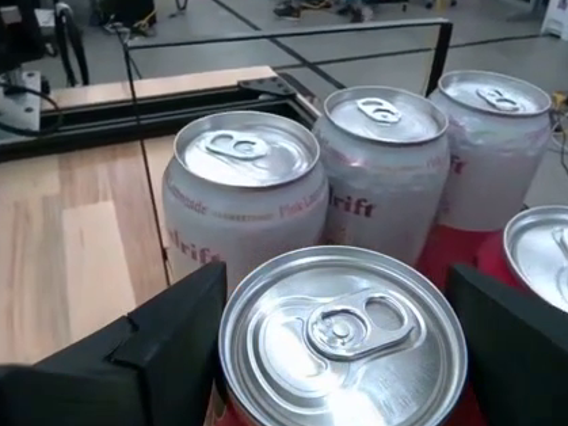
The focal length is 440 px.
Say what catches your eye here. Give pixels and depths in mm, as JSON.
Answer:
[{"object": "red can", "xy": [340, 334], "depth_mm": 91}]

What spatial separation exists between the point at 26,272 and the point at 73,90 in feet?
1.137

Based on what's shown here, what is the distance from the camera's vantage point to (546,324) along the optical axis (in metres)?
0.071

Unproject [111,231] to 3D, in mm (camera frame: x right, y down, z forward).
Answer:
(-147, 16, 379)

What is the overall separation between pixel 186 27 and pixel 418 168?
3.766m

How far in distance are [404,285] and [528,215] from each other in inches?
2.40

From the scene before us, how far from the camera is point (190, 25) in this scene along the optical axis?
140.83 inches

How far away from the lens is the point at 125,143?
1.629 feet

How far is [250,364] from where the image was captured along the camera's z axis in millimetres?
87

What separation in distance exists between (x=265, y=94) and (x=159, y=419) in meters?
0.542

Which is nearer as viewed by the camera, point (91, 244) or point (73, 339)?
point (73, 339)

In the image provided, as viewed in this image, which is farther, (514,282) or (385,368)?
(514,282)

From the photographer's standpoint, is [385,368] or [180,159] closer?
[385,368]

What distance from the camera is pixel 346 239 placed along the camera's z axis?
19.7 centimetres

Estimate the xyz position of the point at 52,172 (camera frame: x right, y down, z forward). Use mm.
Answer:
(-232, -40, 445)

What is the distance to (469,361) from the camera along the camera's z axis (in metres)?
0.091

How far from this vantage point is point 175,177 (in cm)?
16.1

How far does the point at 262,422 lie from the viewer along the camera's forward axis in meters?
0.079
